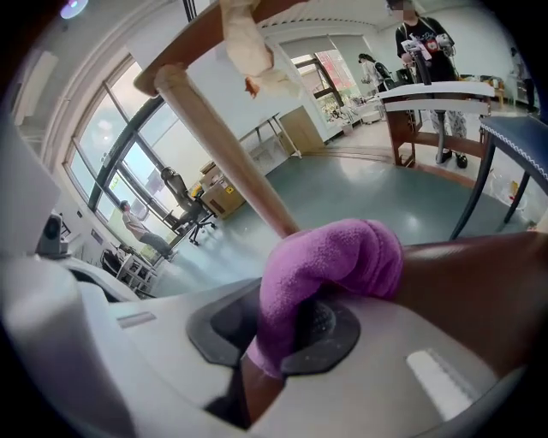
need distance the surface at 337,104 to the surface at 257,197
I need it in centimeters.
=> 387 cm
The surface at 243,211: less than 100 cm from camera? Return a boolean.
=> false
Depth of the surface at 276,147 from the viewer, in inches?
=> 83 in
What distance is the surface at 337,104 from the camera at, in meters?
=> 2.39 m
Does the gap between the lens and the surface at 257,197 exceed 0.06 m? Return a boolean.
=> true
